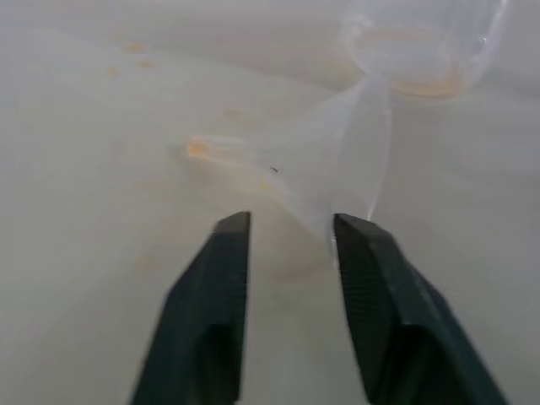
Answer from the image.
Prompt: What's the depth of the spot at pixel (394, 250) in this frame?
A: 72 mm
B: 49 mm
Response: A: 72 mm

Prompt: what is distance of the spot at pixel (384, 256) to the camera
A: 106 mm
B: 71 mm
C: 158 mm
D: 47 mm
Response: B: 71 mm

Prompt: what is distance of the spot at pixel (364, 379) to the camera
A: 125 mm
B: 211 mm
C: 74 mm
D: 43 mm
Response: C: 74 mm

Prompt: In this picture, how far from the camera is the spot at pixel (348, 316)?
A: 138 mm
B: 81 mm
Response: B: 81 mm

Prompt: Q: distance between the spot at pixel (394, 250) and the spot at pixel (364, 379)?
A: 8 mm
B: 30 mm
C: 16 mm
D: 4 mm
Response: B: 30 mm

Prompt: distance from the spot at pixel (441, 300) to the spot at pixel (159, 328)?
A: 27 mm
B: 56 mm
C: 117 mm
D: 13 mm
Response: B: 56 mm

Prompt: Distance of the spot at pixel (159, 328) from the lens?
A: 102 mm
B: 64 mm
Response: B: 64 mm

